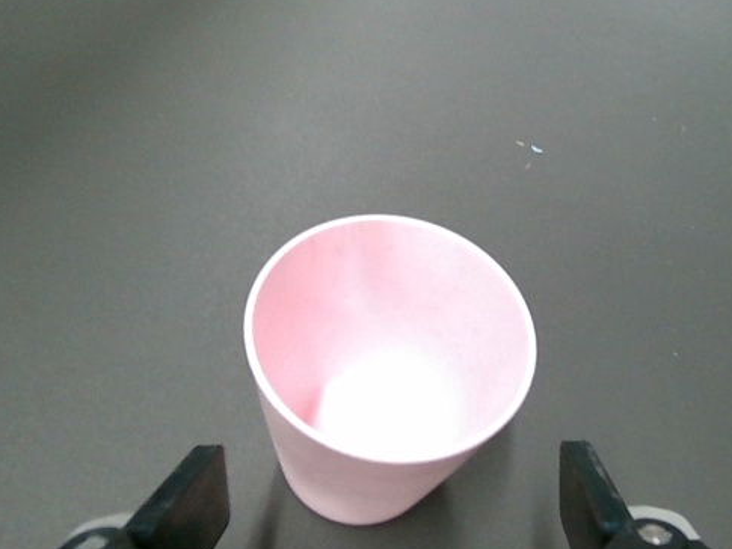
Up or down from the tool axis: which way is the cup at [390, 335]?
Up.

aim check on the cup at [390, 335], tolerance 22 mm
No.

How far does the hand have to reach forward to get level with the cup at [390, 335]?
Around 4.6 cm.

